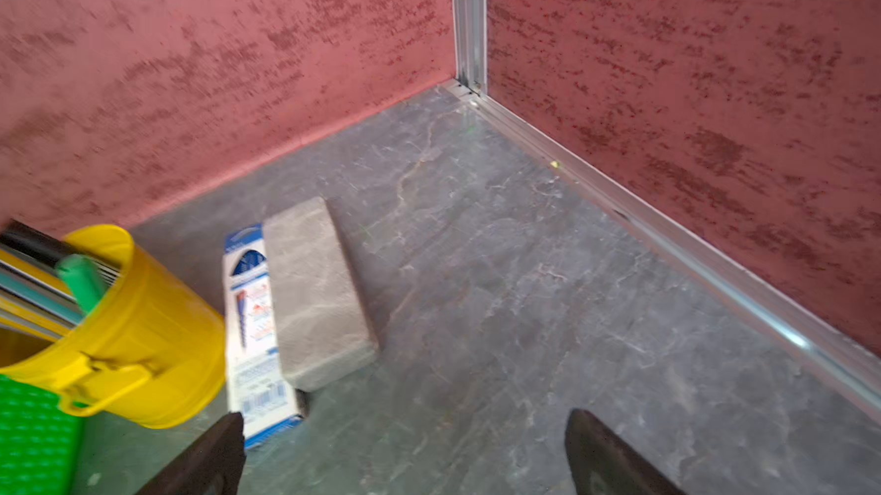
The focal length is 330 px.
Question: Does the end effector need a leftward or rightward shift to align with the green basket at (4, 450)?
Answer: Left

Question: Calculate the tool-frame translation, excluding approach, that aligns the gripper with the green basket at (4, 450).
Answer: Left 238 mm; down 104 mm

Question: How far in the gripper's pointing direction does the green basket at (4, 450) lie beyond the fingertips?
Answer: 63 mm

